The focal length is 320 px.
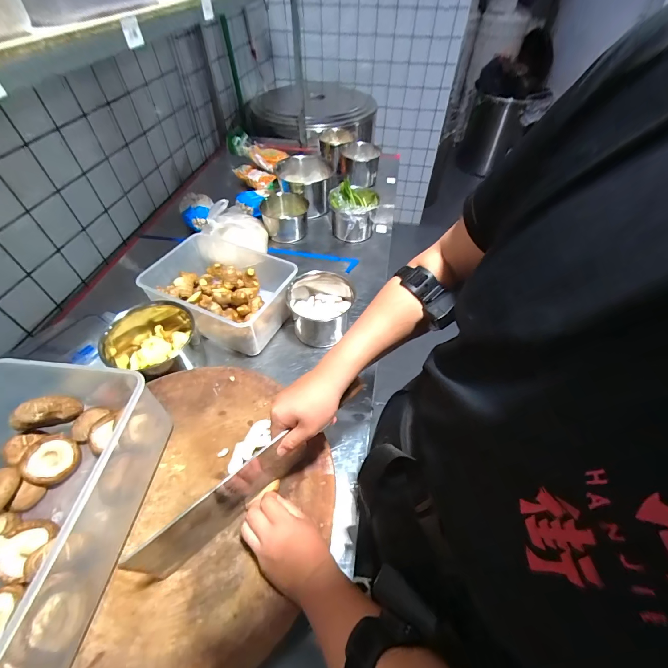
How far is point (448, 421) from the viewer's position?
250 mm

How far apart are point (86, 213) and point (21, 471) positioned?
717mm

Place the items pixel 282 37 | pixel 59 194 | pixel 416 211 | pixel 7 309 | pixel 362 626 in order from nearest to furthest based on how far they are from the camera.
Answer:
pixel 362 626, pixel 7 309, pixel 59 194, pixel 282 37, pixel 416 211

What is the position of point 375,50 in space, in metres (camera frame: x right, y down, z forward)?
(0.223, -1.520, 1.717)

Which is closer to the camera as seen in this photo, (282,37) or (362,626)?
(362,626)

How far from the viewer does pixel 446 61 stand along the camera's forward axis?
1704 mm

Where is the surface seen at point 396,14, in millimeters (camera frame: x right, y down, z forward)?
(313, -1605, 1610)

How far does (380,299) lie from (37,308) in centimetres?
86.1

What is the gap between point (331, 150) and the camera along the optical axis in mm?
1286

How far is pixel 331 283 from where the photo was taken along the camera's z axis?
30.58 inches

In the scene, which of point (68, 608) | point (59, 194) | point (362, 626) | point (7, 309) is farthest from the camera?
point (59, 194)

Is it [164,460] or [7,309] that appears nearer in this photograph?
[164,460]

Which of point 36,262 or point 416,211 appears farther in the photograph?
point 416,211

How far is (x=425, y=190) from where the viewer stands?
224.7 centimetres

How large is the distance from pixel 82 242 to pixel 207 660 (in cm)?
97.8

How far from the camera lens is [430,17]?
1562mm

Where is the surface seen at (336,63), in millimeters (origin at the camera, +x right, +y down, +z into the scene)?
(16, -1498, 1772)

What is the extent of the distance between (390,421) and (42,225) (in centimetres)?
94.1

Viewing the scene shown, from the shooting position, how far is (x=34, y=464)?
1.521ft

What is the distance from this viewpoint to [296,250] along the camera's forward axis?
0.95 m

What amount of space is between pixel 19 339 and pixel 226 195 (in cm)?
101.8

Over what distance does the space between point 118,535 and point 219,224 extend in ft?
2.39

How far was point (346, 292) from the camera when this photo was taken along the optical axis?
76.6 cm
